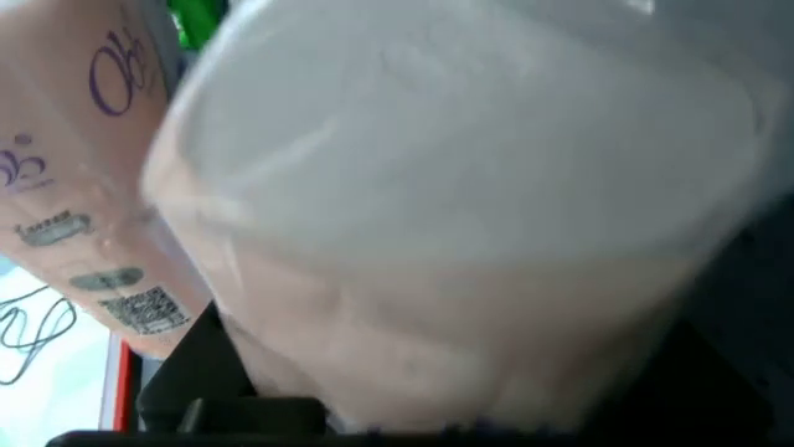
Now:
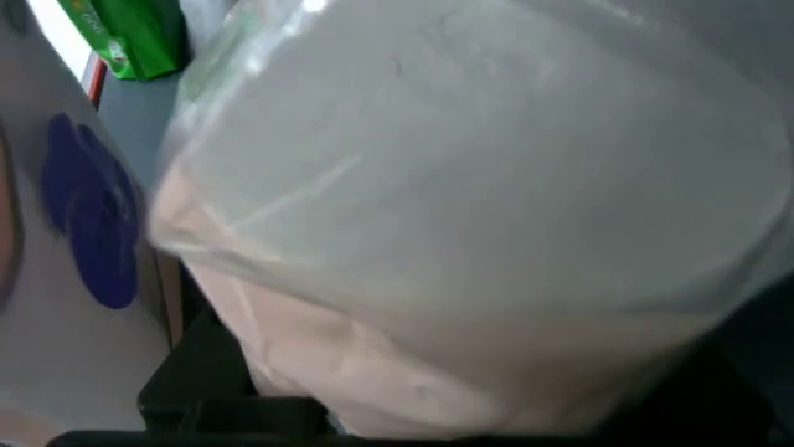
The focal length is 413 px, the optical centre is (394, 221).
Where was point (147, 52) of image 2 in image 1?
[199, 23]
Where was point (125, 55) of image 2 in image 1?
[181, 26]
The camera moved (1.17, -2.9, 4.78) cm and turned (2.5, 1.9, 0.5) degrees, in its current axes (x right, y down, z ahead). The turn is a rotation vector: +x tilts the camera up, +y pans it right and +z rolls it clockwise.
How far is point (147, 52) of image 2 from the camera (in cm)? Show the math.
Match in image 1: (199, 23)
Lens distortion: small
Without the rotation = (199, 23) rotated by (-2.5, -1.9, -0.5) degrees = (184, 43)
Parallax in x = 184 - 147 = 37 px
Pixels from centre = 184 - 394 = -210 px
Depth = (focal length * move right - pixels from centre * move ahead) / parallax = (413 * 1.17 - (-210) * 4.78) / 37 = (483.21 - (-1003.8)) / 37 = 1487.01 / 37 = 40.2 cm
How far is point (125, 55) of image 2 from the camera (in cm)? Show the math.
Match in image 1: (181, 26)
Lens distortion: small
Without the rotation = (181, 26) rotated by (-2.5, -1.9, -0.5) degrees = (166, 46)
Parallax in x = 166 - 125 = 41 px
Pixels from centre = 166 - 394 = -228 px
Depth = (focal length * move right - pixels from centre * move ahead) / parallax = (413 * 1.17 - (-228) * 4.78) / 41 = (483.21 - (-1089.84)) / 41 = 1573.05 / 41 = 38.4 cm
